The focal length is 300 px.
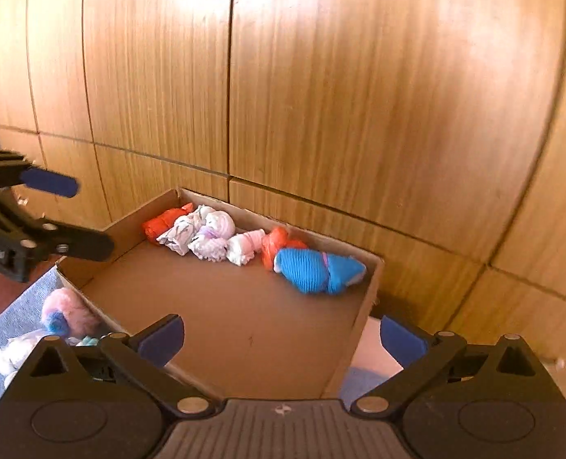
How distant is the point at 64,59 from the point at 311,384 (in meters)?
0.668

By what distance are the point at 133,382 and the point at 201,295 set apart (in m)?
0.265

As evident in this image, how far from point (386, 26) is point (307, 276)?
24.9cm

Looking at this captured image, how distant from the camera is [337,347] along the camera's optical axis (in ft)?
0.909

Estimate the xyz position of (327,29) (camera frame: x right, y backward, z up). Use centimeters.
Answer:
(3.9, -22.3, 17.7)

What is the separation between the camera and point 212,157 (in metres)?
0.364

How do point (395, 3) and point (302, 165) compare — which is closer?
point (395, 3)

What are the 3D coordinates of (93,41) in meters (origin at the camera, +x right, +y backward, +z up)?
(-0.305, -0.347, 0.309)

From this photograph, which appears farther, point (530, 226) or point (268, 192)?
point (268, 192)

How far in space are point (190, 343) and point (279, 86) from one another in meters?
0.265

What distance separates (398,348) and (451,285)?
0.796 feet

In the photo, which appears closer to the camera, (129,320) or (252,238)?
(129,320)

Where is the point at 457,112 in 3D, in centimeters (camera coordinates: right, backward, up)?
(14.5, -21.0, 10.0)

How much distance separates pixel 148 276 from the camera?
331 mm

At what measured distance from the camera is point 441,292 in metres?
0.305

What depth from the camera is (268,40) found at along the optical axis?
9.94 inches

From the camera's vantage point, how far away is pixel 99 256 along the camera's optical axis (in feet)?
0.528

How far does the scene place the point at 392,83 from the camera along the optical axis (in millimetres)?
224

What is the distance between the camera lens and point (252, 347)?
271mm

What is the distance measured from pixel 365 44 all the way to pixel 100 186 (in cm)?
55.5

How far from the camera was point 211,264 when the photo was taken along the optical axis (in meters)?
0.356

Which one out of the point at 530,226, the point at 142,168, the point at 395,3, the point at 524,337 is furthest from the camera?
the point at 142,168

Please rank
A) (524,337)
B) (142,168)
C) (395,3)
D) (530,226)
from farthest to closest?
1. (142,168)
2. (524,337)
3. (530,226)
4. (395,3)
